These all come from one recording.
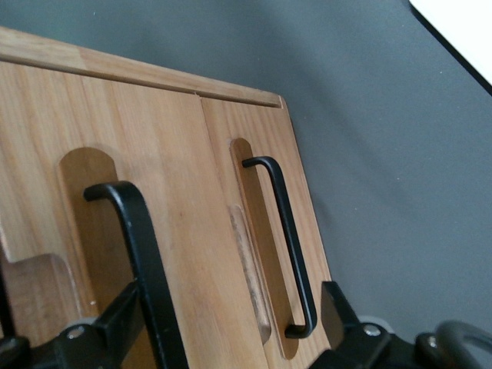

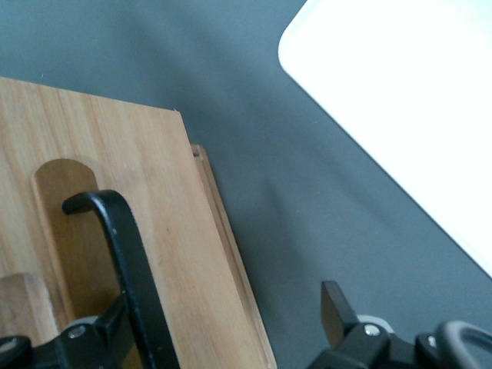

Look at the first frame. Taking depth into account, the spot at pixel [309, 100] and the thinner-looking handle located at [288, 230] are 7.3 inches apart.
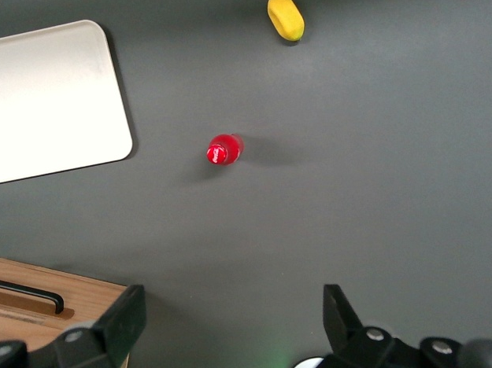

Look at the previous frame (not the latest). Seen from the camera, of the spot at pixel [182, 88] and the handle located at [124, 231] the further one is the spot at pixel [182, 88].
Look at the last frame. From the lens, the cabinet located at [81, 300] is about 23.8 inches away.
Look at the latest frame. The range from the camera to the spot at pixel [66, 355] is 3.5 inches.
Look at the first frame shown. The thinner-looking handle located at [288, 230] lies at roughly 10.0 inches from the camera.
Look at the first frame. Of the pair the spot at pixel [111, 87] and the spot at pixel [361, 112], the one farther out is the spot at pixel [361, 112].
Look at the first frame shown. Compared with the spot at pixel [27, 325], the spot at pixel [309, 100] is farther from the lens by 9.9 inches.
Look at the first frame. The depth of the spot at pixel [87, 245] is 5.4 inches.
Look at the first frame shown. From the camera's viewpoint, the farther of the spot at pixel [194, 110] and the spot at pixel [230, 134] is the spot at pixel [230, 134].
